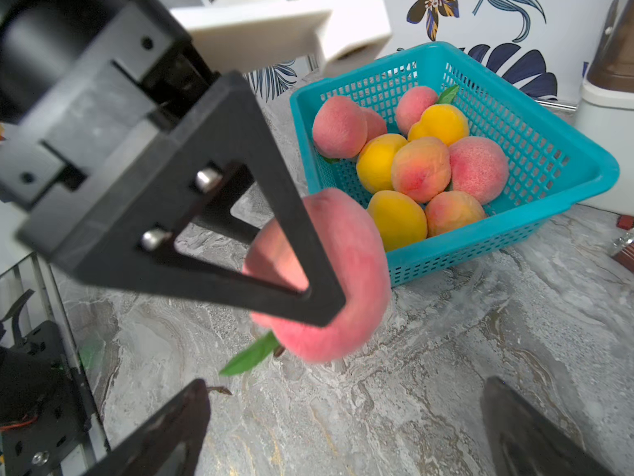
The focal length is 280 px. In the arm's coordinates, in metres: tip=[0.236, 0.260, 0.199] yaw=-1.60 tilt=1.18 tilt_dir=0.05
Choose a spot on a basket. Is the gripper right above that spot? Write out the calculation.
Basket: pixel (562, 168)
Where the gripper would land: (390, 453)
Gap right in the picture ≈ 0.193 m
Gap up in the picture ≈ 0.204 m
Picture right, in the arm's axes = (cos(yaw), sin(yaw)) = (cos(-1.60), sin(-1.60)) = (-0.029, -1.000)
Picture up, in the arm's axes = (-sin(yaw), cos(yaw)) = (1.000, -0.029)
Move = gap right × picture right + gap up × picture up = 0.193 × (-0.029, -1.000) + 0.204 × (1.000, -0.029) = (0.198, -0.199) m
Goal = tip + move = (0.236, 0.260) + (0.198, -0.199) = (0.434, 0.061) m
Length of the move = √(0.198² + (-0.199)²) = 0.281 m
Lined up (within 0.02 m)? 0.281 ≥ 0.02, so no
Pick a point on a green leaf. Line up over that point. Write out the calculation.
Green leaf: pixel (449, 93)
Where the gripper would land: (390, 453)
Gap right in the picture ≈ 0.128 m
Gap up in the picture ≈ 0.392 m
Picture right, in the arm's axes = (cos(yaw), sin(yaw)) = (cos(-1.60), sin(-1.60)) = (-0.029, -1.000)
Picture up, in the arm's axes = (-sin(yaw), cos(yaw)) = (1.000, -0.029)
Move = gap right × picture right + gap up × picture up = 0.128 × (-0.029, -1.000) + 0.392 × (1.000, -0.029) = (0.388, -0.139) m
Goal = tip + move = (0.236, 0.260) + (0.388, -0.139) = (0.624, 0.121) m
Length of the move = √(0.388² + (-0.139)²) = 0.412 m
Lined up before moving (within 0.02 m)? 0.412 ≥ 0.02, so no
